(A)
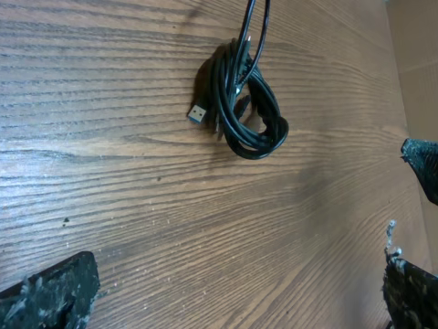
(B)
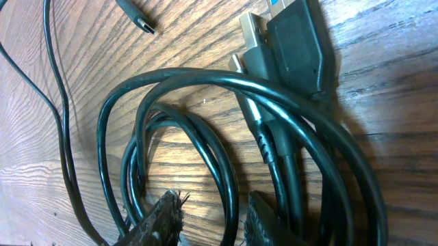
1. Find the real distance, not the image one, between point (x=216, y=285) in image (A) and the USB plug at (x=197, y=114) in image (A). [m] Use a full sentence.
Taking depth into account, point (x=216, y=285) in image (A) and the USB plug at (x=197, y=114) in image (A) are 0.150 m apart.
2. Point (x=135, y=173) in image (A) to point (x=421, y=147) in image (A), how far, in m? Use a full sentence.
The 3D distance between point (x=135, y=173) in image (A) and point (x=421, y=147) in image (A) comes to 0.273 m.
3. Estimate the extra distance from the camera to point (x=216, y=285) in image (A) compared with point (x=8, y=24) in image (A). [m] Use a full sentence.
Behind point (x=8, y=24) in image (A), at a greater camera distance, sits point (x=216, y=285) in image (A), by 0.079 m.
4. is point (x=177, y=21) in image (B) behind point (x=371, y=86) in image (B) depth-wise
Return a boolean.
true
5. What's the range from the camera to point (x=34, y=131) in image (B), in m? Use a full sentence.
The camera depth at point (x=34, y=131) in image (B) is 0.325 m.
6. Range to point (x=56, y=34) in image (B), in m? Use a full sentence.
The distance between the lens and point (x=56, y=34) in image (B) is 0.216 m.
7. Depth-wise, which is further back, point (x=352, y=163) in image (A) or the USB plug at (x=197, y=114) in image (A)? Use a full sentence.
Of point (x=352, y=163) in image (A) and the USB plug at (x=197, y=114) in image (A), the one with the larger depth is point (x=352, y=163) in image (A).
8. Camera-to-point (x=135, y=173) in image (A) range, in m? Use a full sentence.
The estimated depth of point (x=135, y=173) in image (A) from the camera is 0.221 m.
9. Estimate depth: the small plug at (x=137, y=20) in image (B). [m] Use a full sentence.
The z-distance from the camera to the small plug at (x=137, y=20) in image (B) is 0.121 m.
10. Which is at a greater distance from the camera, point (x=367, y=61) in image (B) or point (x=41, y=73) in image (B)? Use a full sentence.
In terms of distance to the camera, between point (x=367, y=61) in image (B) and point (x=41, y=73) in image (B) the larger belongs to point (x=41, y=73) in image (B).
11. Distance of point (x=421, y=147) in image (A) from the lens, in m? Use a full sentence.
The estimated depth of point (x=421, y=147) in image (A) from the camera is 0.281 m.
